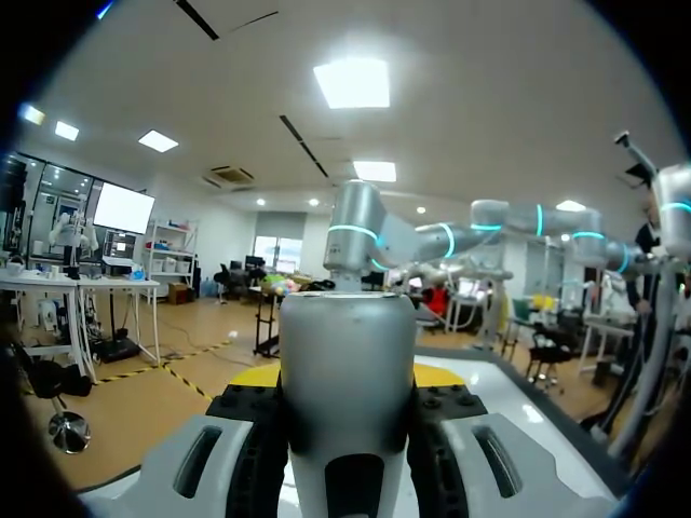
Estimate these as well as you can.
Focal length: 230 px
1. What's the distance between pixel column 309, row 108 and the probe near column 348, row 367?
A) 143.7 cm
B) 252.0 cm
B
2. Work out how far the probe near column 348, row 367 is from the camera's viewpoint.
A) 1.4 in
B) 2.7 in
B
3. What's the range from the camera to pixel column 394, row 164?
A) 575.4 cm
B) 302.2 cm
B
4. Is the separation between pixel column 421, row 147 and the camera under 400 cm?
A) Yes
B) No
A
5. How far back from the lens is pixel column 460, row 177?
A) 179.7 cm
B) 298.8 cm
B
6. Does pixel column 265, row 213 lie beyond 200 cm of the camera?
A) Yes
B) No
A
